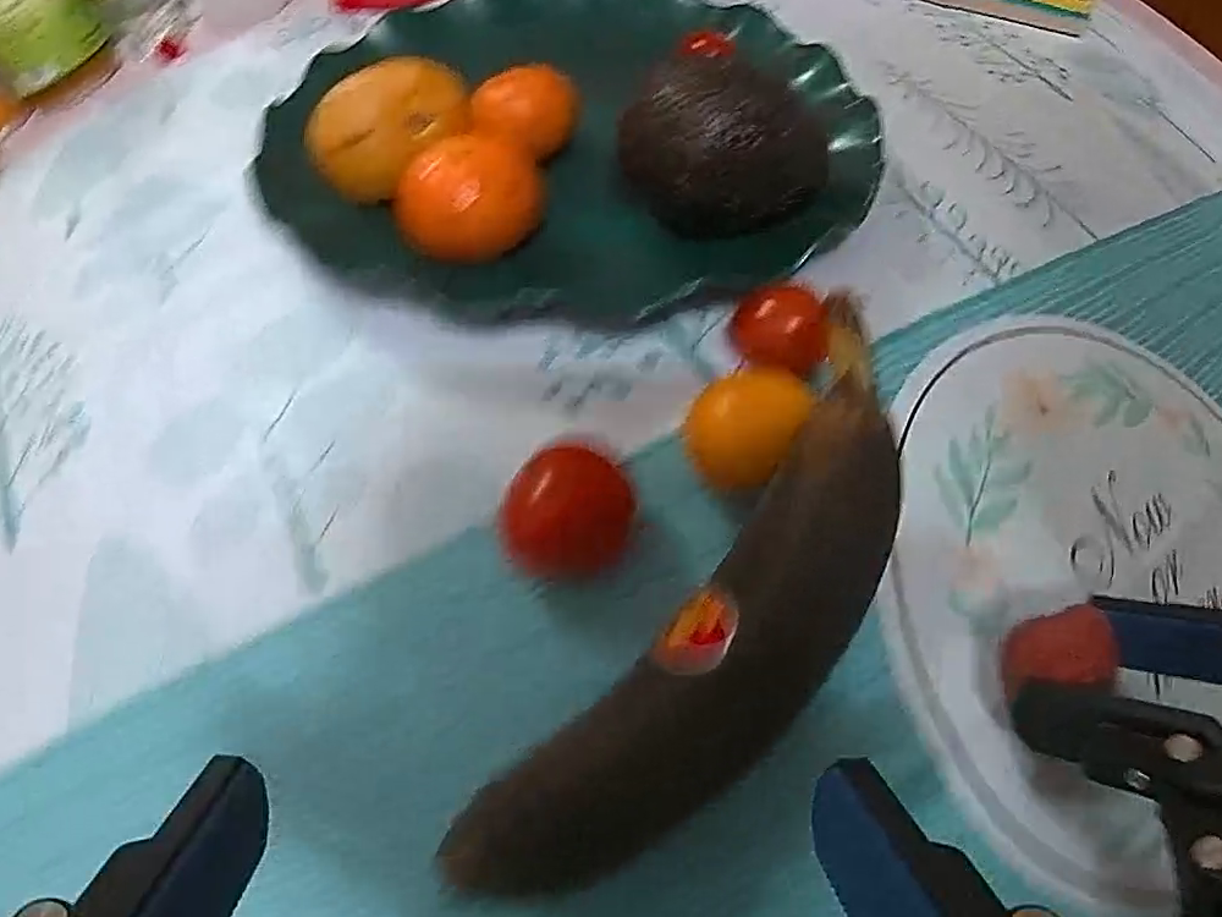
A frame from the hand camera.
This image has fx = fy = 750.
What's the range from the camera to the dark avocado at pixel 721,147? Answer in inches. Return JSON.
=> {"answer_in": 7.4}
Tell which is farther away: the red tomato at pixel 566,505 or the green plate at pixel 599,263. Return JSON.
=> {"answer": "green plate"}
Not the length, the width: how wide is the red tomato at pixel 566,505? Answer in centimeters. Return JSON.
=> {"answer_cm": 3.0}
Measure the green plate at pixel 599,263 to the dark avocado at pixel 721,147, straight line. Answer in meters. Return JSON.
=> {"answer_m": 0.055}
